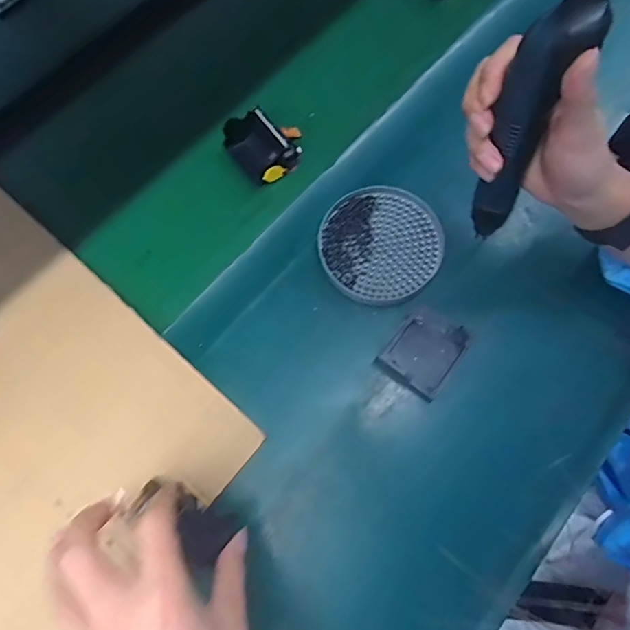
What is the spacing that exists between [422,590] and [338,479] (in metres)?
0.118

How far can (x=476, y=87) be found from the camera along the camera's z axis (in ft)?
0.987

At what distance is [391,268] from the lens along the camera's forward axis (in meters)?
0.441

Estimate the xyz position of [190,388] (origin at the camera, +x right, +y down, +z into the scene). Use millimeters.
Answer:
(-109, 64, 433)

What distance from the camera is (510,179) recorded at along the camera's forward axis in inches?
13.89

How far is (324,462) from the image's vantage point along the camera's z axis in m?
0.412

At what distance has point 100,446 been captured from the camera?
0.426 metres

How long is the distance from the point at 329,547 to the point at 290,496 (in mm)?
53

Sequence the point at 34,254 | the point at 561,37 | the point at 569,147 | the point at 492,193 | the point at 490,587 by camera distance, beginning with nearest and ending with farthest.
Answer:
the point at 561,37 → the point at 569,147 → the point at 492,193 → the point at 490,587 → the point at 34,254

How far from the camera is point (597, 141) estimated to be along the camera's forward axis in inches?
11.80

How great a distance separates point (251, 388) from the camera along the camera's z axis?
1.396 feet

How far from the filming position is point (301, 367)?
1.415 feet

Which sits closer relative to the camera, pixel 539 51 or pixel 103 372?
pixel 539 51

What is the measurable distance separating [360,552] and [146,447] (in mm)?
200

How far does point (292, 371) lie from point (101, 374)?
173 millimetres

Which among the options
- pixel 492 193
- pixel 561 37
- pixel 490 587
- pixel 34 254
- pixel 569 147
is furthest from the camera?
pixel 34 254

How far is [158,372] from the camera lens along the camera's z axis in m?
0.440

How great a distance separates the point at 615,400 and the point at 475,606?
8.37 inches

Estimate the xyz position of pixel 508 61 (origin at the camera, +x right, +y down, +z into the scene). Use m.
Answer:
(0.120, -0.157, 0.287)

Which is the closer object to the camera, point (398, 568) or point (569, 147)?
point (569, 147)

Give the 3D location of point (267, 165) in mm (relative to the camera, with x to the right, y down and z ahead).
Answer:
(-47, -148, 475)

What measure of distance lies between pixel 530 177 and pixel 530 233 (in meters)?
0.119

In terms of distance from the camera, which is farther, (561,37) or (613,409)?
(613,409)
